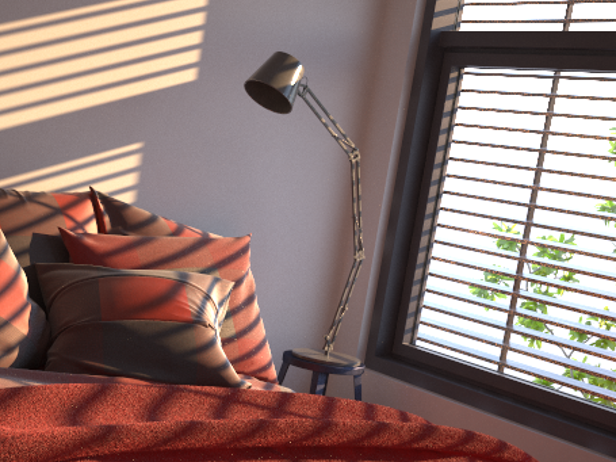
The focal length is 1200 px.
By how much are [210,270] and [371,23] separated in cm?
159

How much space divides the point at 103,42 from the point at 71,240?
0.87m

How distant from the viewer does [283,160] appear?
199 inches

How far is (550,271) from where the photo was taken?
15.1 feet

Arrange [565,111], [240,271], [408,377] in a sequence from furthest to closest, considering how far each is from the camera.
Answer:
1. [408,377]
2. [565,111]
3. [240,271]

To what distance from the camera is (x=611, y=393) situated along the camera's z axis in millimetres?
4312

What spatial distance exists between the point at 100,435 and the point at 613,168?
260cm

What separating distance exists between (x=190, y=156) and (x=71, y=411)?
2180 millimetres

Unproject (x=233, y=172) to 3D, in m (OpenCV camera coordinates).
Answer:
(-0.30, -0.23, 4.92)

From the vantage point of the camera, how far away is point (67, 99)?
4.44 m

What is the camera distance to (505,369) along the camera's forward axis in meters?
4.73

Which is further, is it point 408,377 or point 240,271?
point 408,377

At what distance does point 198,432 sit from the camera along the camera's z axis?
8.40 ft

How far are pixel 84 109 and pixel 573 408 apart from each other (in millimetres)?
2108

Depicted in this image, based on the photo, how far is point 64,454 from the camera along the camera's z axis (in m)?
2.36

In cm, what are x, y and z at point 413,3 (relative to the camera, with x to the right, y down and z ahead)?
(43, -93, 512)

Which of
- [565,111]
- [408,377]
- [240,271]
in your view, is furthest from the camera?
[408,377]

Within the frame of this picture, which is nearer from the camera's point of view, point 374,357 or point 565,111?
point 565,111

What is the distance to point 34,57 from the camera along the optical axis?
4347mm

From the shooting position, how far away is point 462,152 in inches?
199

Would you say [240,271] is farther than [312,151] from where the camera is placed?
No

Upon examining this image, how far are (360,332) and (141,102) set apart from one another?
1384 millimetres

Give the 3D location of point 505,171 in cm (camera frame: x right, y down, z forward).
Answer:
(78, -23, 484)
